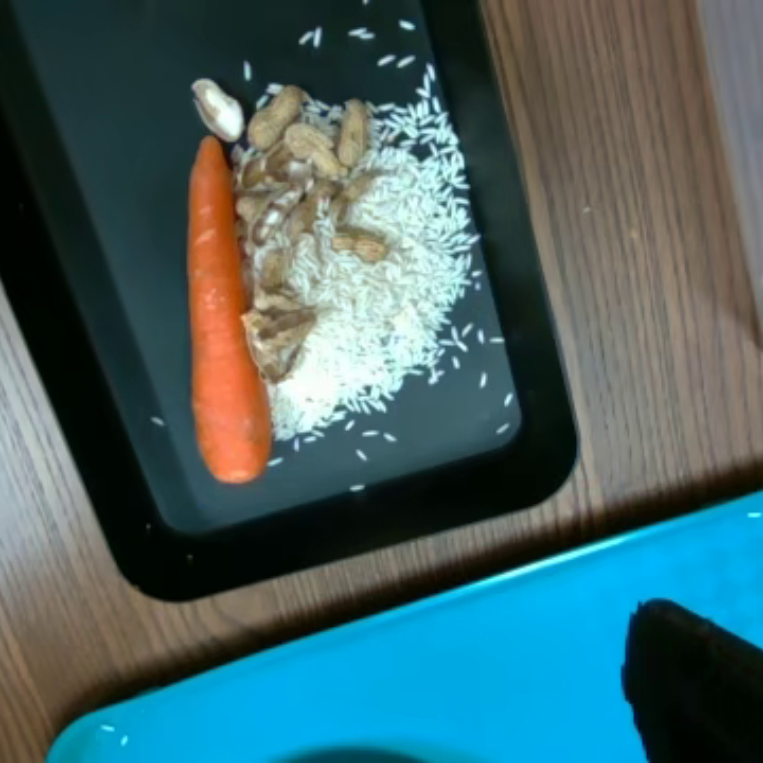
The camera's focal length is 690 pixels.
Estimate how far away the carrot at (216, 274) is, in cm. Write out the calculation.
True size ~ 13.2 cm
Edge pixels: (202, 143), (239, 482)
Apparent size = sqrt((239 - 202)**2 + (482 - 143)**2) = 341 px
Distance = focal length * true size / apparent size = 690 * 13.2 / 341 = 26.7 cm
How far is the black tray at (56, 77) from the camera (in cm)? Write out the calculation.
True size ~ 19.3 cm
Edge pixels: (15, 307), (516, 171)
Apparent size = sqrt((516 - 15)**2 + (307 - 171)**2) = 519 px
Distance = focal length * true size / apparent size = 690 * 19.3 / 519 = 25.7 cm
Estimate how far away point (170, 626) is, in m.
0.326
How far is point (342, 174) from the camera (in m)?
0.263
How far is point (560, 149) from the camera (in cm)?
27.3
